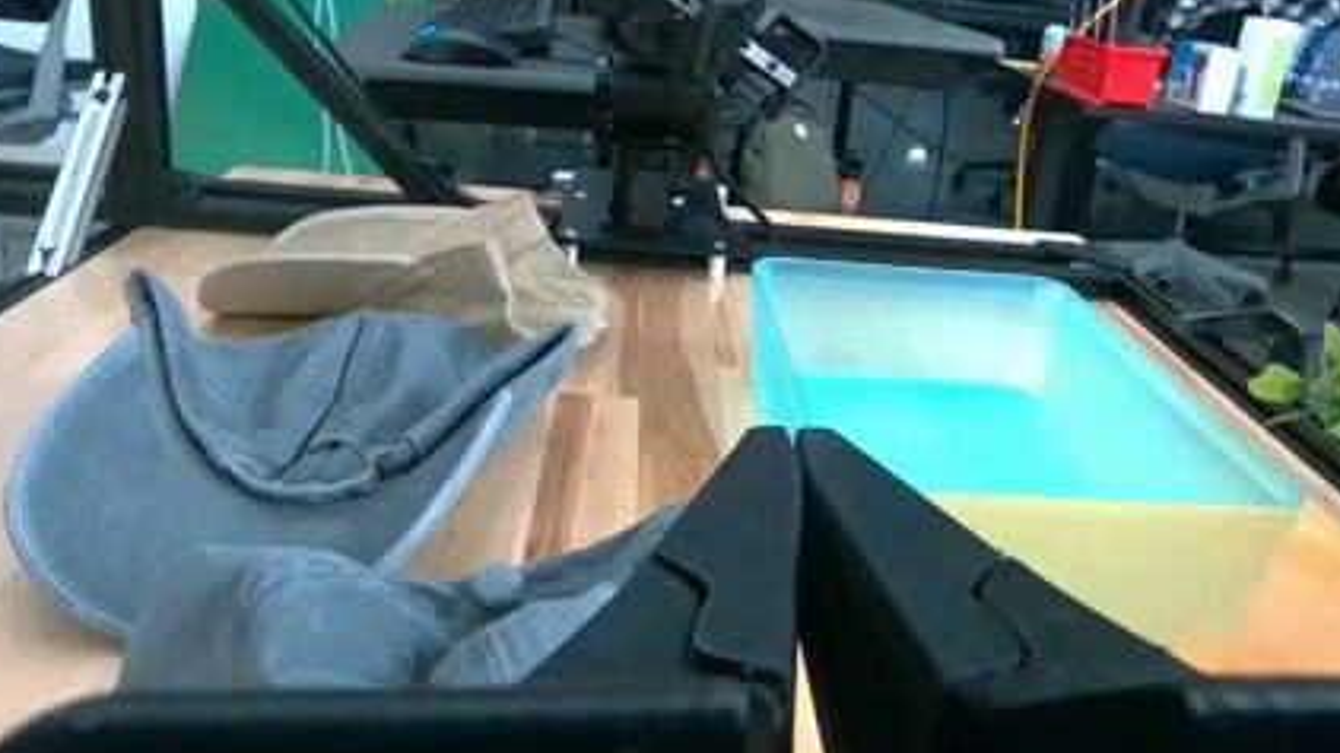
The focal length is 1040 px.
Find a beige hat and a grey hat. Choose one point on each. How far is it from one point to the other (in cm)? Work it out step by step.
Beige hat: at (458, 262), depth ≈ 53.1 cm
Grey hat: at (268, 617), depth ≈ 25.9 cm
Gap across the image ≈ 9.9 cm
Depth gap = 53.1 - 25.9 = 27.2 cm
Distance = sqrt(gap across the image^2 + depth gap^2) = sqrt(9.9^2 + 27.2^2) = 28.9 cm
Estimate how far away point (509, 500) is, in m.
0.439
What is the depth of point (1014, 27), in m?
2.805
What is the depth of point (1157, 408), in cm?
46.2
